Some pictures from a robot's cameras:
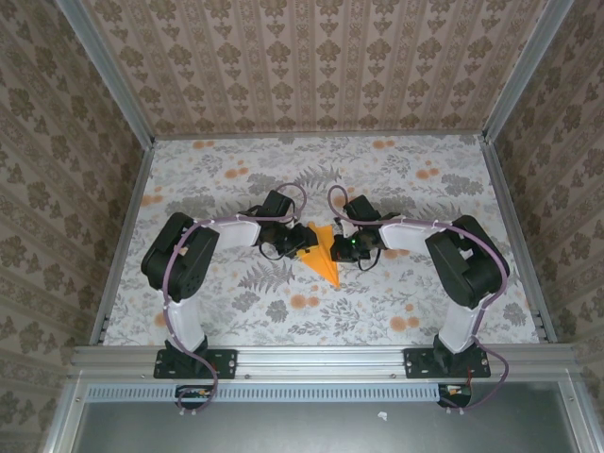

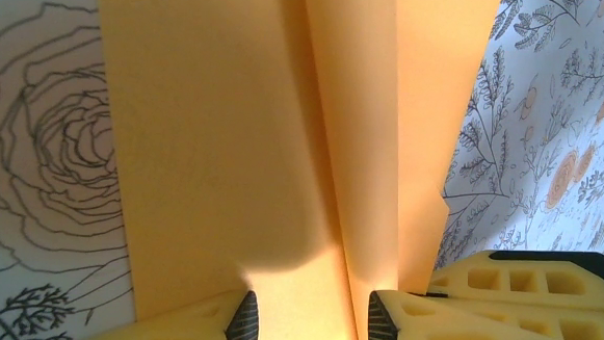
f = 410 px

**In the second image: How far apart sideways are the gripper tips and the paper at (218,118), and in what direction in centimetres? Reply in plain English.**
Just about 1.7 cm left.

